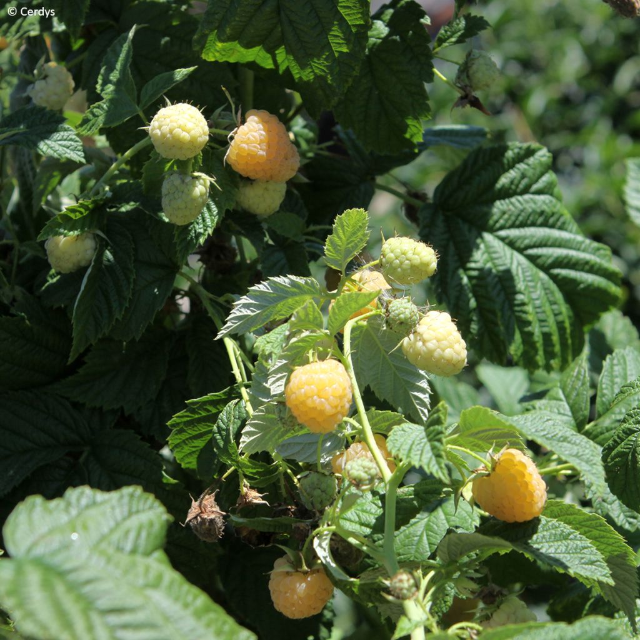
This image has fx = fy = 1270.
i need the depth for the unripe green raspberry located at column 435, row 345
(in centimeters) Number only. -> 33.0
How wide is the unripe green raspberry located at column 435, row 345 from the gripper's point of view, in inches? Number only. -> 0.7
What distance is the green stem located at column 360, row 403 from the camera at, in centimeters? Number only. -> 32.6
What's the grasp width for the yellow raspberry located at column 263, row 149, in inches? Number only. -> 0.8
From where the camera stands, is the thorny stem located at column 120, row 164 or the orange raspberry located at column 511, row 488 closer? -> orange raspberry
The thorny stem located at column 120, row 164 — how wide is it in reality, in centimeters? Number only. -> 0.2
